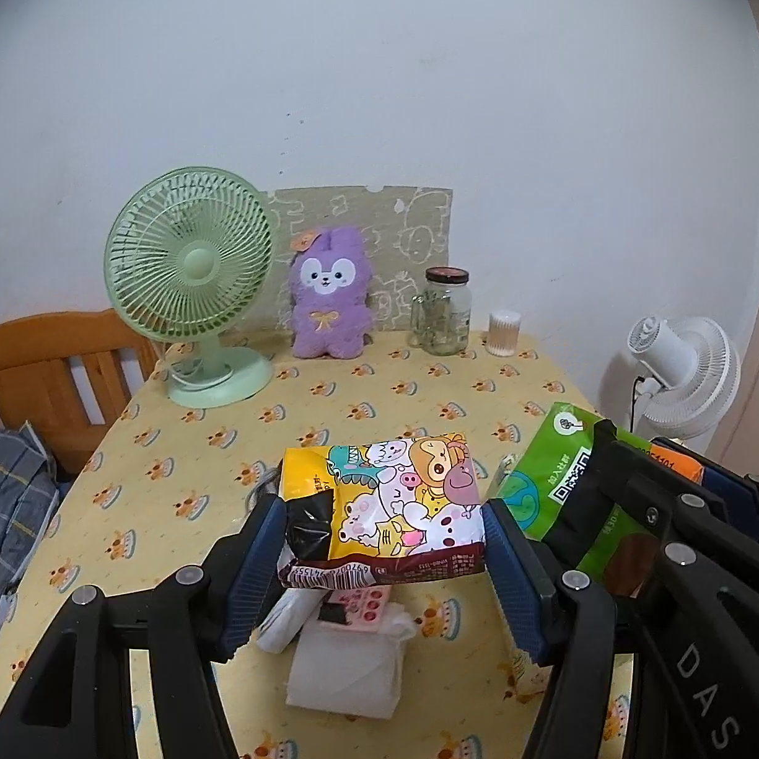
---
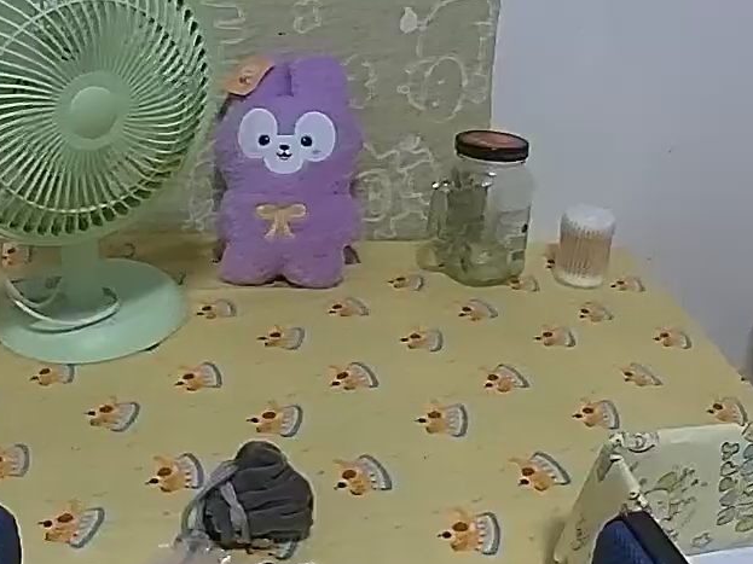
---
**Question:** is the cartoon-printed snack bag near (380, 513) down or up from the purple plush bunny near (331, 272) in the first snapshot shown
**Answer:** Down.

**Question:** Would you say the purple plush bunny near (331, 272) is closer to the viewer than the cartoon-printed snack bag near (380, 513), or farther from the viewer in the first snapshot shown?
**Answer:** Farther.

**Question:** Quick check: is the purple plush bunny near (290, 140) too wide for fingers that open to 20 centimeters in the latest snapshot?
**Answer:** No.

